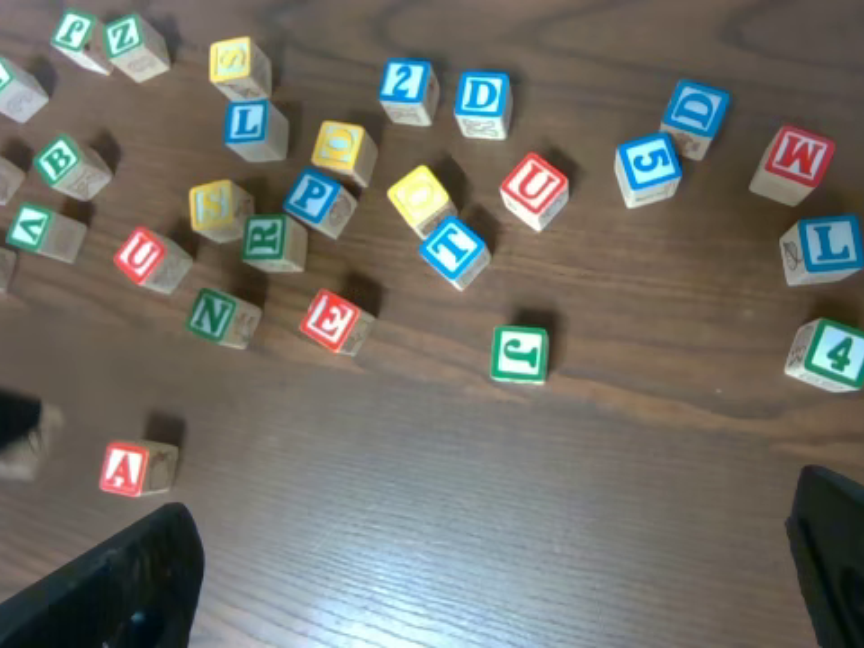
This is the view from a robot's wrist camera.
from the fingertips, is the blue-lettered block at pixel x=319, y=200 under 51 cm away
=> Yes.
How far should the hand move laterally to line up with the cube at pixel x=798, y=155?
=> My estimate is 17.8 cm right.
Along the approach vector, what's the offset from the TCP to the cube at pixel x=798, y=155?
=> I'd say 26.1 cm.
